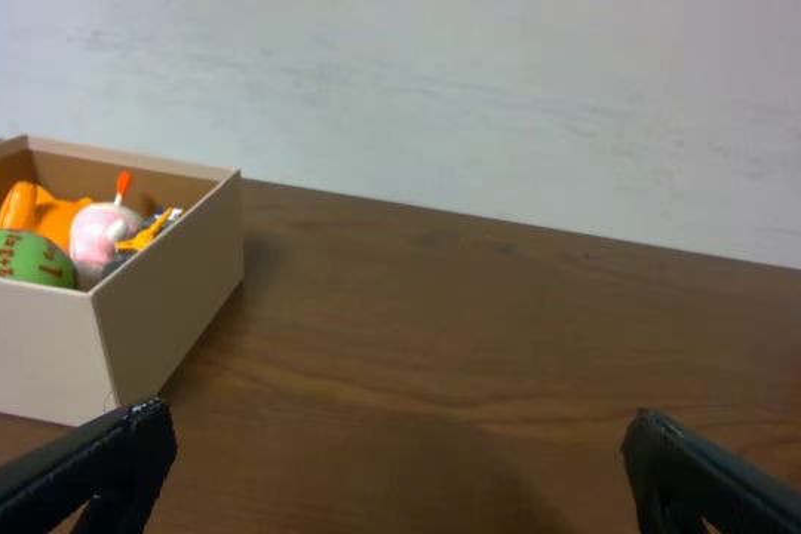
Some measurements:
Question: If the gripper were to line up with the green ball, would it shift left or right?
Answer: left

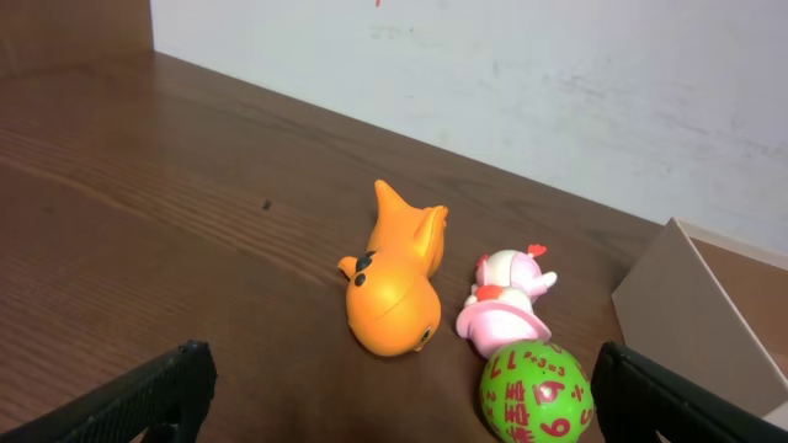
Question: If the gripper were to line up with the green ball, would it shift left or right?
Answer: right

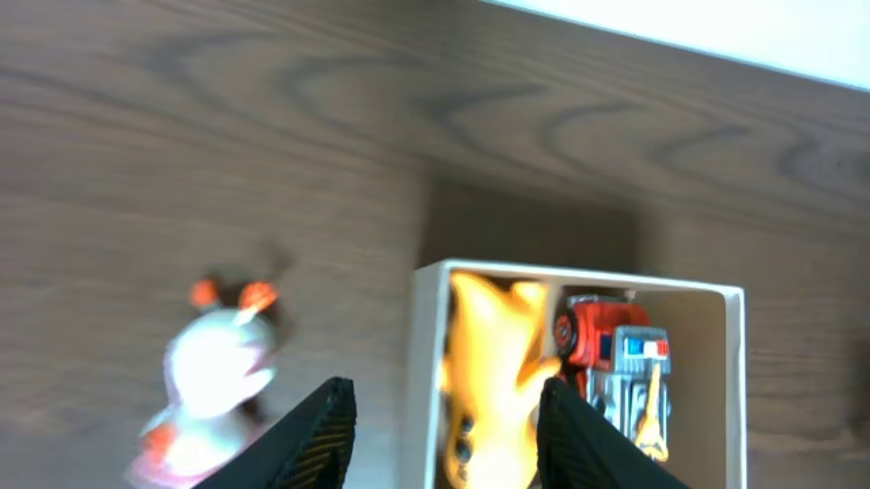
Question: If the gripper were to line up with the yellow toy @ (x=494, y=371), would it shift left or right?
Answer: right

